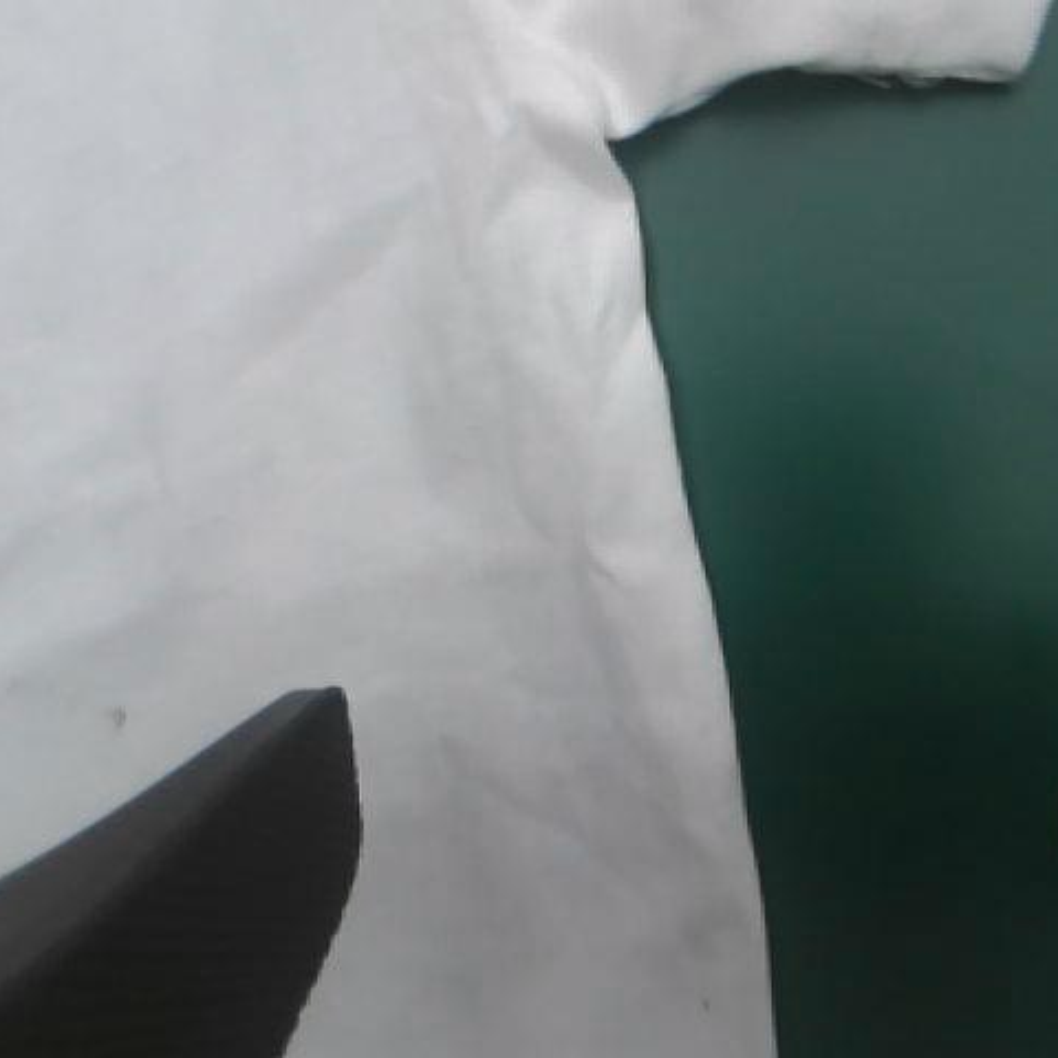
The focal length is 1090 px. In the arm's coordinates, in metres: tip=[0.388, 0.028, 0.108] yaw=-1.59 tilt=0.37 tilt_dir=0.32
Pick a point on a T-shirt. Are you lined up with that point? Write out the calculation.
T-shirt: pixel (329, 417)
Going straight down, the gripper lands at: (727, 709)
Offset right in the picture: about -0.057 m
Offset up in the picture: about 0.040 m
Picture right, in the arm's axes = (cos(yaw), sin(yaw)) = (cos(-1.59), sin(-1.59)) = (-0.019, -1.000)
Picture up, in the arm's axes = (-sin(yaw), cos(yaw)) = (1.000, -0.019)
Move = offset right * picture right + offset up * picture up = -0.057 * (-0.019, -1.000) + 0.040 * (1.000, -0.019) = (0.041, 0.056) m
Target = tip + move = (0.388, 0.028) + (0.041, 0.056) = (0.429, 0.084) m
Length of the move = sqrt(0.041^2 + 0.056^2) = 0.069 m
Lined up (within 0.02 m)? 0.069 >= 0.02, so no
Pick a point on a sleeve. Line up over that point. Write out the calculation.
Sleeve: pixel (657, 56)
Going straight down, the gripper lands at: (727, 709)
Offset right in the picture: about -0.011 m
Offset up in the picture: about 0.090 m
Picture right, in the arm's axes = (cos(yaw), sin(yaw)) = (cos(-1.59), sin(-1.59)) = (-0.019, -1.000)
Picture up, in the arm's axes = (-sin(yaw), cos(yaw)) = (1.000, -0.019)
Move = offset right * picture right + offset up * picture up = -0.011 * (-0.019, -1.000) + 0.090 * (1.000, -0.019) = (0.090, 0.009) m
Target = tip + move = (0.388, 0.028) + (0.090, 0.009) = (0.478, 0.037) m
Length of the move = sqrt(0.090^2 + 0.009^2) = 0.090 m
Lined up to begin with (within 0.02 m)? 0.090 >= 0.02, so no
